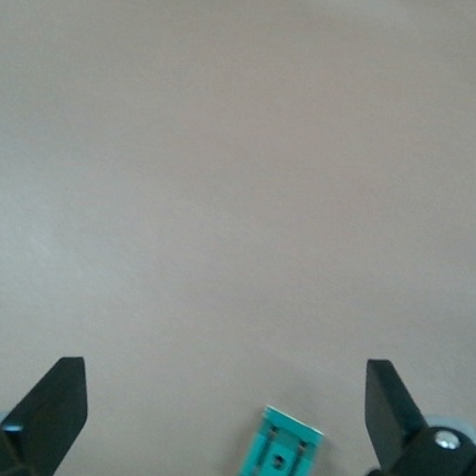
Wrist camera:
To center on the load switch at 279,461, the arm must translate right.
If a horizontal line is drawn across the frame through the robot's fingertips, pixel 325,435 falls below it.
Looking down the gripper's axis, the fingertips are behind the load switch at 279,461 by 13.9 cm.
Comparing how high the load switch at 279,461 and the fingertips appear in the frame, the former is lower.
